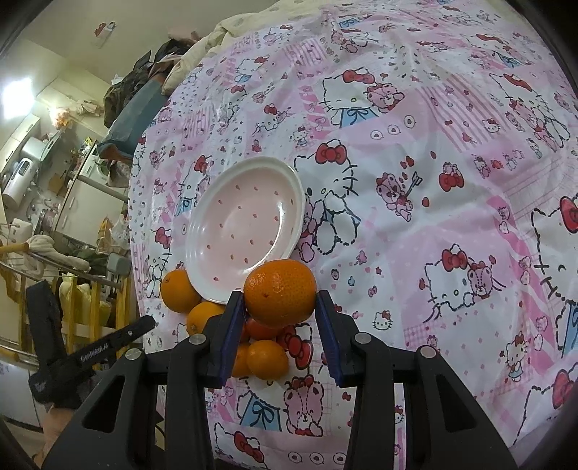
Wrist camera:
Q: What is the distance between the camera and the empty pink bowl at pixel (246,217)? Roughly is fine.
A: roughly 305 mm
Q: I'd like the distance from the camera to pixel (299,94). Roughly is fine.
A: roughly 323 mm
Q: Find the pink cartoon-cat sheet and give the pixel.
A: (451,223)
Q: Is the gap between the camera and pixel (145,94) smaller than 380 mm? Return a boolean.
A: false
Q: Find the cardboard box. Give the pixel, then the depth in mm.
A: I can't answer that: there isn't a cardboard box in the photo.
